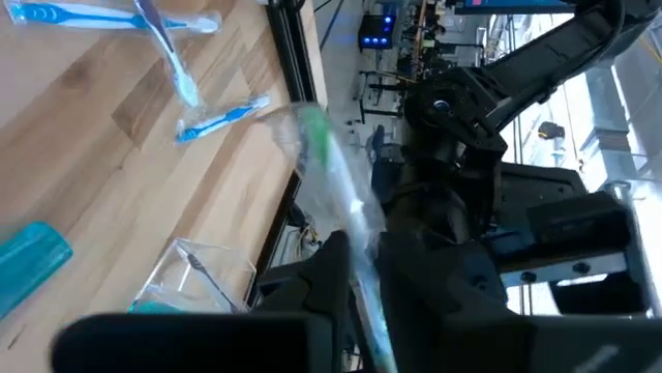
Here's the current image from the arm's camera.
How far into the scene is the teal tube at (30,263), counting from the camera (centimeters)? Approx. 20.3 cm.
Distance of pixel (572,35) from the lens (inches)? Approx. 11.1 in.
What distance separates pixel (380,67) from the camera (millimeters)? Approx. 5285 mm.
